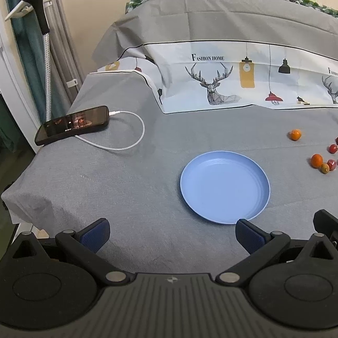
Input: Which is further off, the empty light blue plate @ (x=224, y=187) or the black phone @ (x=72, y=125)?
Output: The empty light blue plate.
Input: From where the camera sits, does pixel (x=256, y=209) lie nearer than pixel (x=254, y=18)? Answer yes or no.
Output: Yes.
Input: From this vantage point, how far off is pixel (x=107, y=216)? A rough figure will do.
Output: 28 cm.
